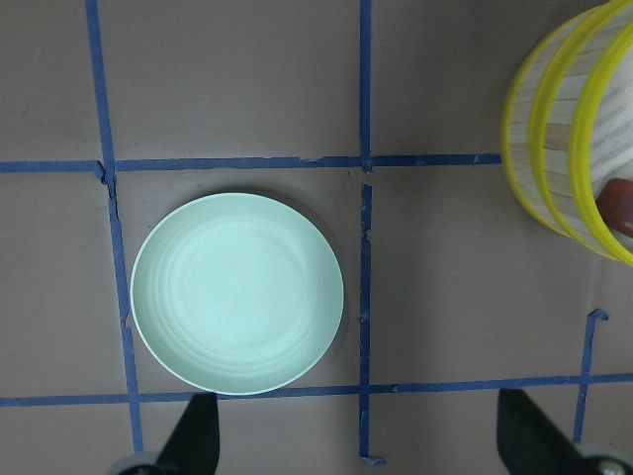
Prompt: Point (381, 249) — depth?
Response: Approx. 45.8 cm

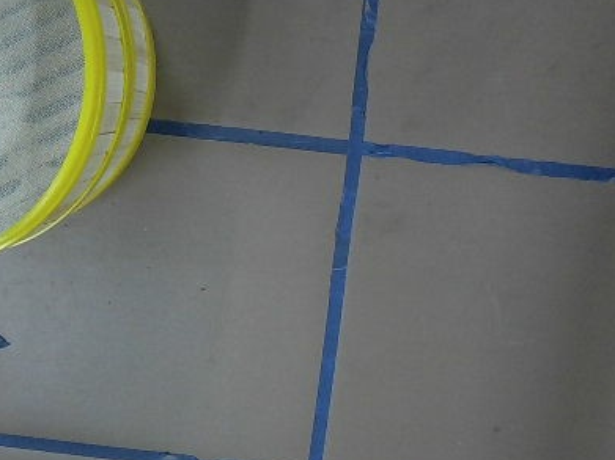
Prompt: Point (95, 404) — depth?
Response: Approx. 52.1 cm

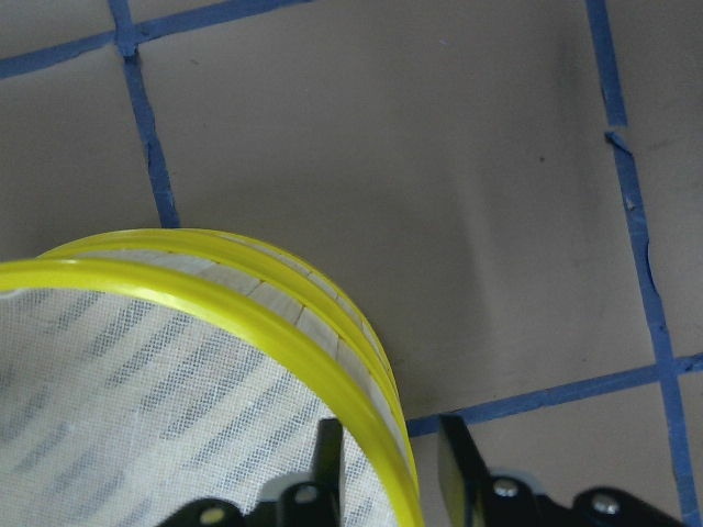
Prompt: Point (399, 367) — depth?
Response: Approx. 27.6 cm

